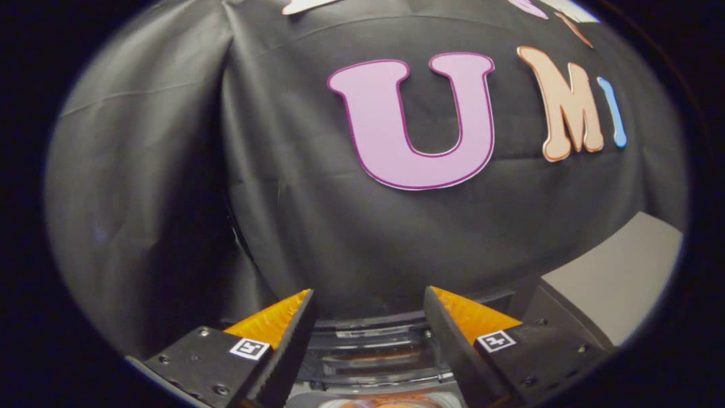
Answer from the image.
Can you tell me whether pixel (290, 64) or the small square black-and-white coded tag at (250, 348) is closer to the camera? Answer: small square black-and-white coded tag at (250, 348)
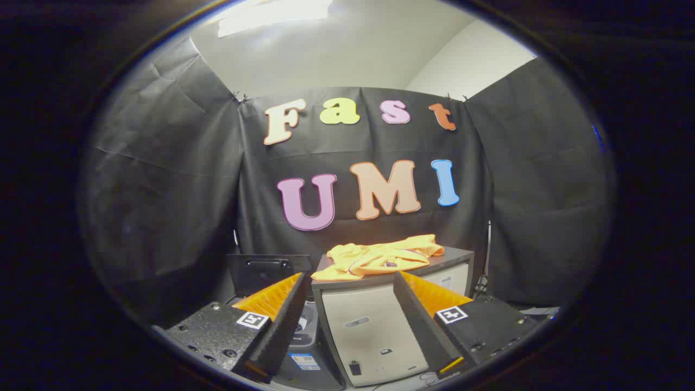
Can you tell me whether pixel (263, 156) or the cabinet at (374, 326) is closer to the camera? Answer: cabinet at (374, 326)
